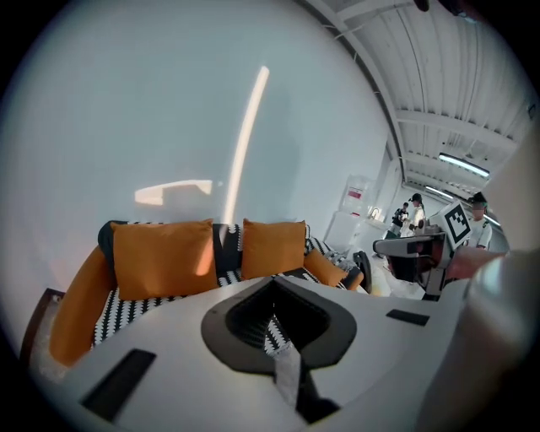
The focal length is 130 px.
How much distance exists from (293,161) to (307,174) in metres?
0.19

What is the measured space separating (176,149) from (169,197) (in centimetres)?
24.8

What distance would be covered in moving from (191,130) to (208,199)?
381mm

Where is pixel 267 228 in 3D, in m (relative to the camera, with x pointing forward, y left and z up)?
(0.774, 0.027, -0.075)

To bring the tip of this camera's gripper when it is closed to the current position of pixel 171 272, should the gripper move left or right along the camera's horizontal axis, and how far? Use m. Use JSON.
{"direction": "left", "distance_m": 0.458}

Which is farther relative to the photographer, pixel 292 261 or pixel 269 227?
pixel 292 261

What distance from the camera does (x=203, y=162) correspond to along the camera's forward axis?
0.60 meters

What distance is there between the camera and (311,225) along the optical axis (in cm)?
129.9

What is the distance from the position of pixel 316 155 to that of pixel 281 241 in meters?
0.76

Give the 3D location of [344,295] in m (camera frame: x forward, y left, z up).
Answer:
(0.067, -0.047, -0.051)

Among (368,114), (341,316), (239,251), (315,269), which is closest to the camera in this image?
(341,316)

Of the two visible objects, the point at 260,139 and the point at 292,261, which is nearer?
the point at 260,139

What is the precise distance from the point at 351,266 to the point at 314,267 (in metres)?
0.29

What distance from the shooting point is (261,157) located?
29.63 inches

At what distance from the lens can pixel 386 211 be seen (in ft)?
11.20

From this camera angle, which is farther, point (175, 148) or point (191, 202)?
point (191, 202)

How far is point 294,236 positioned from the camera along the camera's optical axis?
0.90 metres

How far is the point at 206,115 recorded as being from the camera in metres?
0.50

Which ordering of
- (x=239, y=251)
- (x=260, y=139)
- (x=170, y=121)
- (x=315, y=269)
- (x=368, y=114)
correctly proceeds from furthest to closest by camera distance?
1. (x=368, y=114)
2. (x=315, y=269)
3. (x=239, y=251)
4. (x=260, y=139)
5. (x=170, y=121)

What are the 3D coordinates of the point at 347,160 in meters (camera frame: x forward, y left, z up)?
(1.229, -0.842, 0.616)

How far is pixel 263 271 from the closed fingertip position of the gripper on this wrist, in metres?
0.74

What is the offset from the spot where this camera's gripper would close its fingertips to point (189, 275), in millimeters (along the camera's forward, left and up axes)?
(388, 388, -223)

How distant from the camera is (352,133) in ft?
3.66

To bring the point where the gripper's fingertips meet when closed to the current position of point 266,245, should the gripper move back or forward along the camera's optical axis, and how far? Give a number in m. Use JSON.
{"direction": "forward", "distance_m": 0.649}

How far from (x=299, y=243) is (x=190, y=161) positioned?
869mm

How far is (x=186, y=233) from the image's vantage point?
53.2 centimetres

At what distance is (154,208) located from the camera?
0.54 meters
